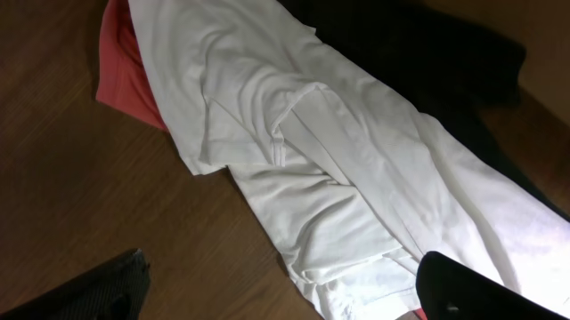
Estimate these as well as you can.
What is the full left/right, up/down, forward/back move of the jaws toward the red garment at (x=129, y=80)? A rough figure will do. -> 15cm left, 2cm up and 22cm forward, gripper frame.
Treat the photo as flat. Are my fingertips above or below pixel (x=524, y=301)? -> In the photo, the fingertips are above pixel (x=524, y=301).
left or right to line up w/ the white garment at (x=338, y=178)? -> From what I can see, right.
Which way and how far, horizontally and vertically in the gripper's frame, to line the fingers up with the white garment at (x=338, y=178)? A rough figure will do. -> Move 5cm right and 6cm down.
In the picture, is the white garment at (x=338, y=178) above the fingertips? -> Yes.
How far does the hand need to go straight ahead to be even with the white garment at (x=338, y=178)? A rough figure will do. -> Approximately 17cm.
